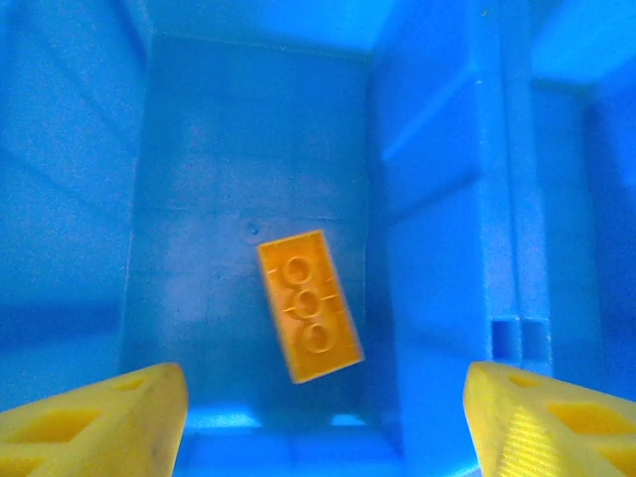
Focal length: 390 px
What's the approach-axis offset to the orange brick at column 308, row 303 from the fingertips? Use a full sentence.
Moving straight along its axis, the tool tip reaches the level of the orange brick at column 308, row 303 after 3.4 inches.
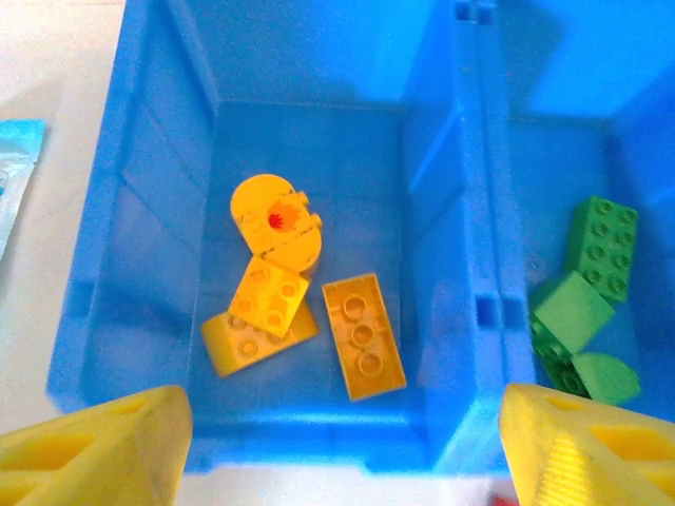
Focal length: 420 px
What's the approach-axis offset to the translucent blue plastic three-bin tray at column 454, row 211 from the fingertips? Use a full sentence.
Moving straight along its axis, the tool tip reaches the level of the translucent blue plastic three-bin tray at column 454, row 211 after 3.6 inches.
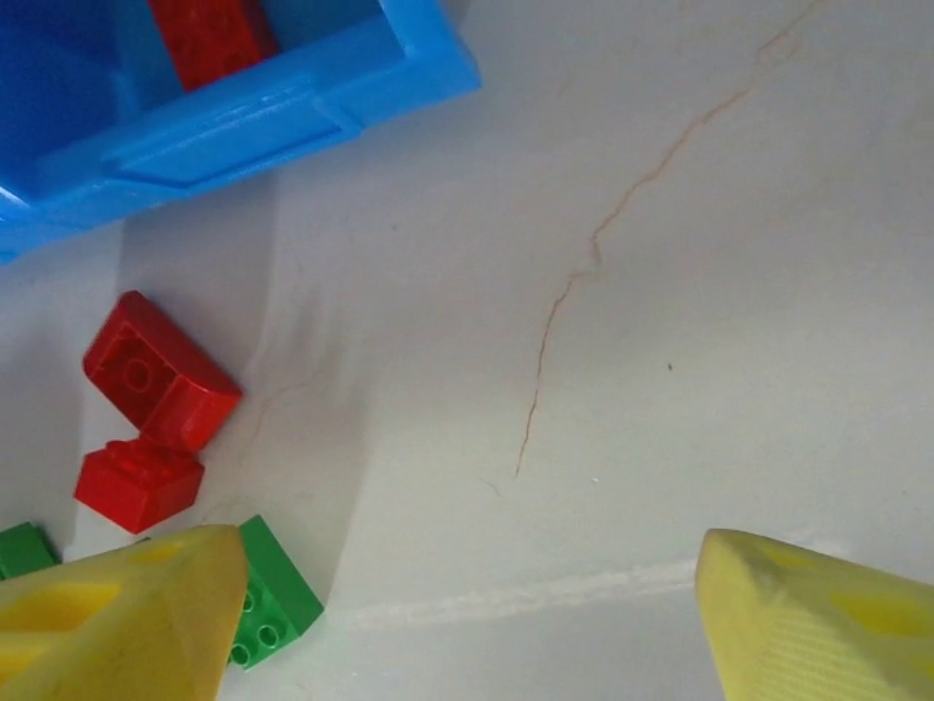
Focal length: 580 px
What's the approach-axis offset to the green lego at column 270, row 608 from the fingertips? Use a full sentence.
Moving straight along its axis, the tool tip reaches the level of the green lego at column 270, row 608 after 3.1 inches.
